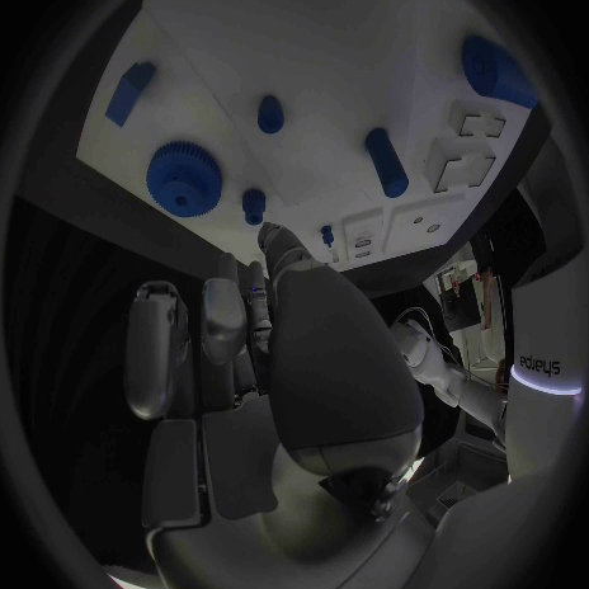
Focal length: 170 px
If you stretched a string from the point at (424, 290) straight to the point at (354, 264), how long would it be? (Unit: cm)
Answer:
137.5 cm
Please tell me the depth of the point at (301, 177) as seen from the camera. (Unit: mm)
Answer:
120 mm
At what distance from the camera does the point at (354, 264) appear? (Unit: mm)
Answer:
334 mm
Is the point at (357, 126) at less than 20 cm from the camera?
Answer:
yes
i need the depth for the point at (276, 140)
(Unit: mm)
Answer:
91 mm
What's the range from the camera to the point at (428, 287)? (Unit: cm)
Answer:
126.3 cm
